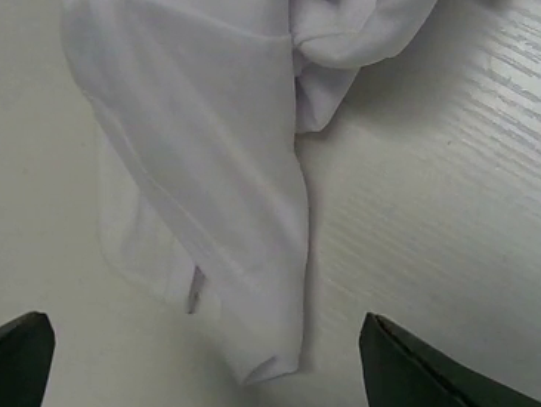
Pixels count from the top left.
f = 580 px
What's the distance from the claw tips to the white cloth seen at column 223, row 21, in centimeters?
8.4 centimeters
